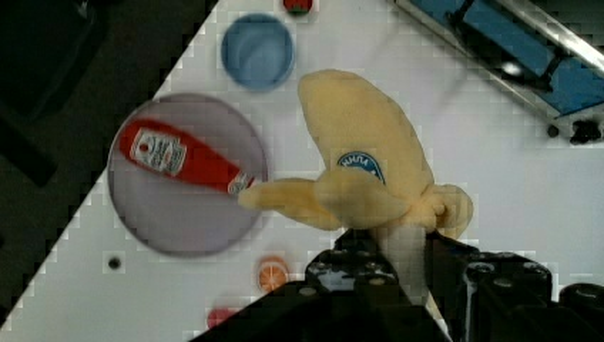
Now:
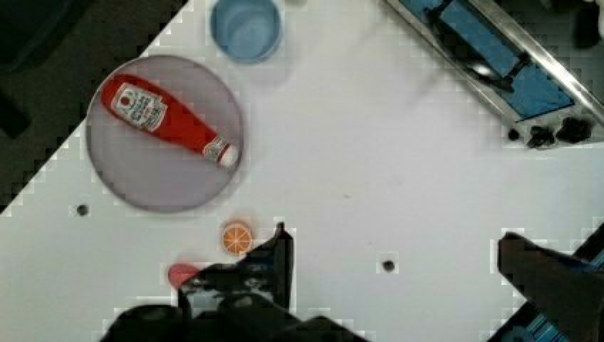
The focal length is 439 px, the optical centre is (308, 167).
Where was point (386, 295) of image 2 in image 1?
hidden
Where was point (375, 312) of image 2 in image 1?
hidden
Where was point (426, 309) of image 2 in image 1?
hidden
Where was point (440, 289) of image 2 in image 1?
hidden
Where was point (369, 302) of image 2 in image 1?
hidden
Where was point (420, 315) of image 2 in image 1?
hidden
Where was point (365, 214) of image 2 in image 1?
hidden
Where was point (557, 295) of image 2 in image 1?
on the gripper
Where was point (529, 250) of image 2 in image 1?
on the gripper
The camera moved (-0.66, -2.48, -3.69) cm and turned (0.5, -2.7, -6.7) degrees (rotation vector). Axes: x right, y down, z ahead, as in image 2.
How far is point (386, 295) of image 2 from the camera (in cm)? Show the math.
Same point in image 1: hidden, so can't triangulate
Estimated depth ≈ 63.2 cm
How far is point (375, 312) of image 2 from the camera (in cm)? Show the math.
Same point in image 1: hidden, so can't triangulate
Estimated depth ≈ 63.2 cm
